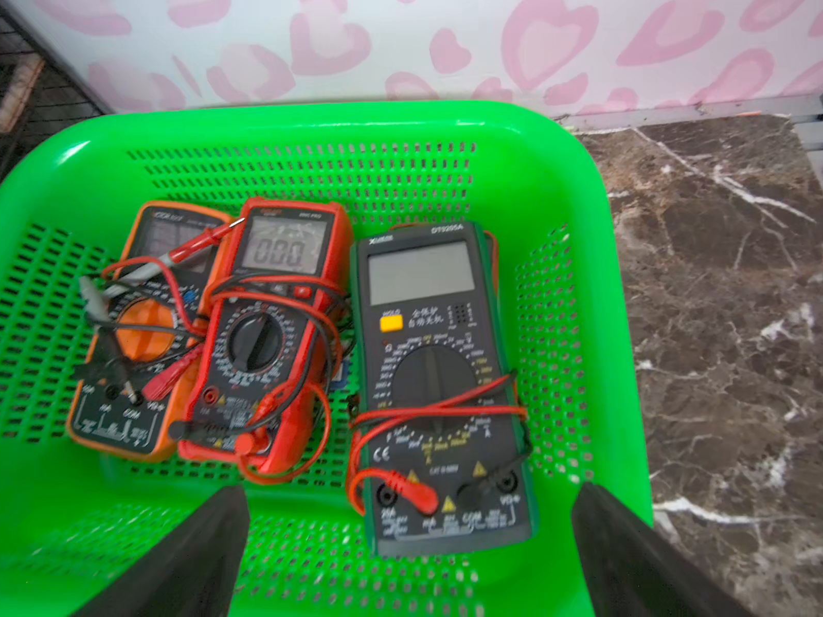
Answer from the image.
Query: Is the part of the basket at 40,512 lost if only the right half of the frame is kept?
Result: yes
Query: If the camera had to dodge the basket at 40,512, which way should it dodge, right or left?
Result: right
